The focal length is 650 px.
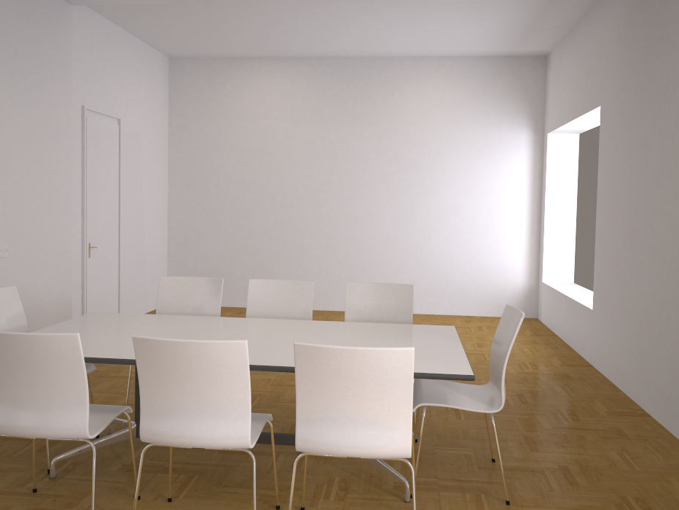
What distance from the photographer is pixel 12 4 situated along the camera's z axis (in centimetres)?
520

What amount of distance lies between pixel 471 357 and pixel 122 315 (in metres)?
3.52

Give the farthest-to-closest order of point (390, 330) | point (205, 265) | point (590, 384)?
1. point (205, 265)
2. point (590, 384)
3. point (390, 330)

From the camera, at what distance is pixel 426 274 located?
349 inches

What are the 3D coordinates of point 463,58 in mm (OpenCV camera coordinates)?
(1669, -2633, 8609)

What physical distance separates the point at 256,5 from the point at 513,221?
439cm

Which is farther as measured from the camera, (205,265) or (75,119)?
(205,265)

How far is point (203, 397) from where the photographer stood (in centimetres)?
265

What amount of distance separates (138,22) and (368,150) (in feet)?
10.9

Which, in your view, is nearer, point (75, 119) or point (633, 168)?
point (633, 168)

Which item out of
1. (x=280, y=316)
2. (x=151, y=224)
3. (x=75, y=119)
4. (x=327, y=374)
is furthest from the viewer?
(x=151, y=224)

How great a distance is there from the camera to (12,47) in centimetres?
523

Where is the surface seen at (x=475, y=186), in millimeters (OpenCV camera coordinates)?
(1840, -928, 8721)

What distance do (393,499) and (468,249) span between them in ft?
19.2

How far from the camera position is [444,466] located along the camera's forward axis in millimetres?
3704

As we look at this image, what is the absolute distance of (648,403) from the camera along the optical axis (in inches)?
187

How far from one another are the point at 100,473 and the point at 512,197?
21.6 feet

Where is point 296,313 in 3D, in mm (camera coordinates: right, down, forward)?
(-300, 410, 4570)

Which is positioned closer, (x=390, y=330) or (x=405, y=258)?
(x=390, y=330)

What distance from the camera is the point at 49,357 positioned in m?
2.67

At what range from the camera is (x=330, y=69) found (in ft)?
28.9

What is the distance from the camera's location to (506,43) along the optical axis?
789 cm

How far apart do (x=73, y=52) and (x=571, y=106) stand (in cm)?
533
